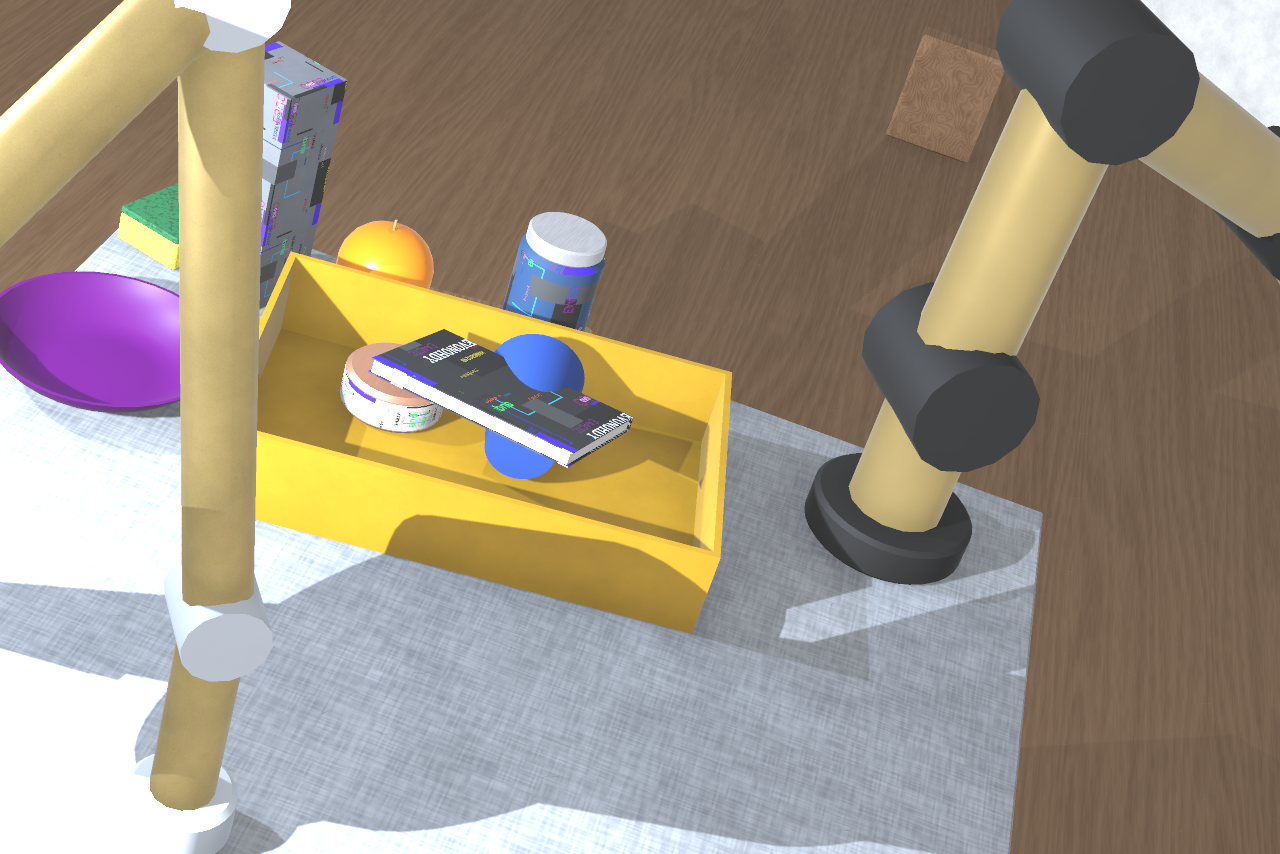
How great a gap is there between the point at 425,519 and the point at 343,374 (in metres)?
0.207

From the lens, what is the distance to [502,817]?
133.2cm

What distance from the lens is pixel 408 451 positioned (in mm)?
1625

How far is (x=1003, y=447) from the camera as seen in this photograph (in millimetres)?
1611

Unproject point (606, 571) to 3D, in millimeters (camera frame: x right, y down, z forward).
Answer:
(-25, 107, 1513)

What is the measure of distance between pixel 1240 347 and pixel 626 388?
7.713 ft

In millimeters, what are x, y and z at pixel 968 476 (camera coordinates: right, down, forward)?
(509, 77, 3164)

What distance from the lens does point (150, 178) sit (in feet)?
10.581

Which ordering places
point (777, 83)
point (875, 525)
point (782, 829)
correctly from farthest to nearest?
point (777, 83), point (875, 525), point (782, 829)

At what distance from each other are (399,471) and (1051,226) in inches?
20.16

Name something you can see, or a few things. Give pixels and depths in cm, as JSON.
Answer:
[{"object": "book", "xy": [501, 397], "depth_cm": 157.4}, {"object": "jar", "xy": [557, 270], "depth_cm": 170.7}]

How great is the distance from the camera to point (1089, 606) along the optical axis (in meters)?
2.966

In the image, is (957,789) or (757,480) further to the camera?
(757,480)

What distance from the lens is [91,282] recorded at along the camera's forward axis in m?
1.651

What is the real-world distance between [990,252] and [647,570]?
1.147 ft

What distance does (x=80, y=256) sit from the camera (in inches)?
117.87

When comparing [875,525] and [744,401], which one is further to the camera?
[744,401]

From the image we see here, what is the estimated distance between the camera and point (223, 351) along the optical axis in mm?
1023
